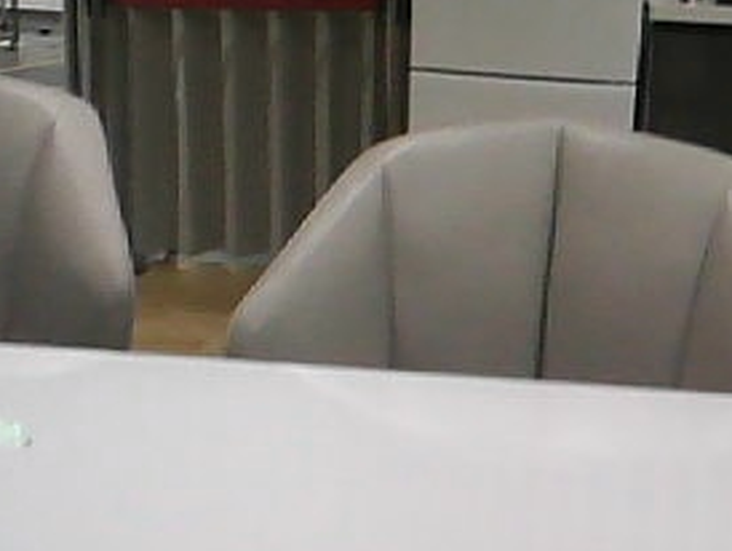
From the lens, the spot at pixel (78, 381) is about 90.7 cm away.
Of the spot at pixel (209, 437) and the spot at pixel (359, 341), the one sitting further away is the spot at pixel (359, 341).
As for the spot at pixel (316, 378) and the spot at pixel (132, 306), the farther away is the spot at pixel (132, 306).
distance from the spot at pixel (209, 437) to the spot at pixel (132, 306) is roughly 39.9 cm
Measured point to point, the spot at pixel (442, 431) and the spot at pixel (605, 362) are 29.3 cm apart.
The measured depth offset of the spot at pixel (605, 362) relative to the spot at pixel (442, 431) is 24.9 cm.
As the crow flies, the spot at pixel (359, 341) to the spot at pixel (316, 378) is 17.1 cm.
